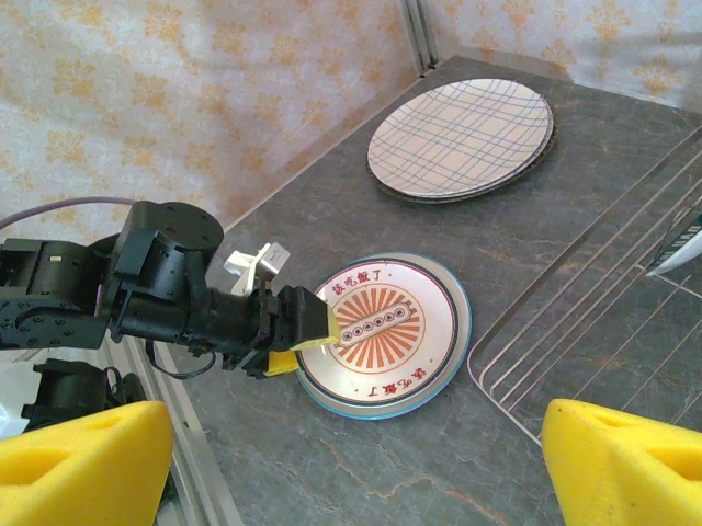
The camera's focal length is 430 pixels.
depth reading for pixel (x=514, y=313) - 44.9 cm.
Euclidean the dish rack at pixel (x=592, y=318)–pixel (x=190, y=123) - 62.4 cm.
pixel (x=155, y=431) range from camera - 8.7 cm.
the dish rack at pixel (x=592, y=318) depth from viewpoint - 41.7 cm.
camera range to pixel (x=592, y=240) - 46.8 cm.
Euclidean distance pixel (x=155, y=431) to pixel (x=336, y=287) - 43.3 cm.
